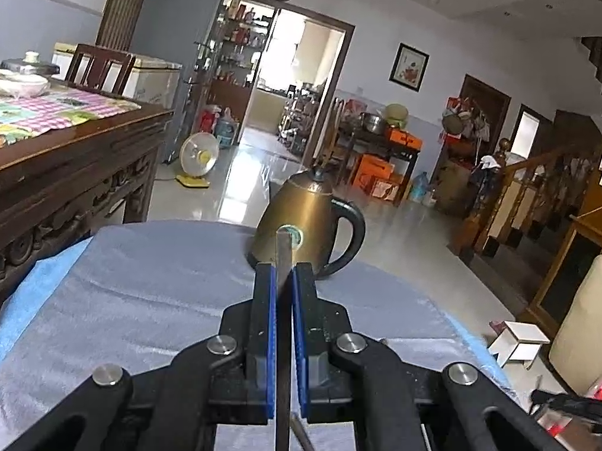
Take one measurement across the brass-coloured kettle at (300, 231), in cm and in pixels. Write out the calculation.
Real size ≈ 20.9 cm
Edges: (270, 199), (337, 271)
Size in pixels = √((337 − 270)² + (271 − 199)²) = 98 px
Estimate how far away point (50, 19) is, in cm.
160.2
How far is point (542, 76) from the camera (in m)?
4.653
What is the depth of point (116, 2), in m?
2.341
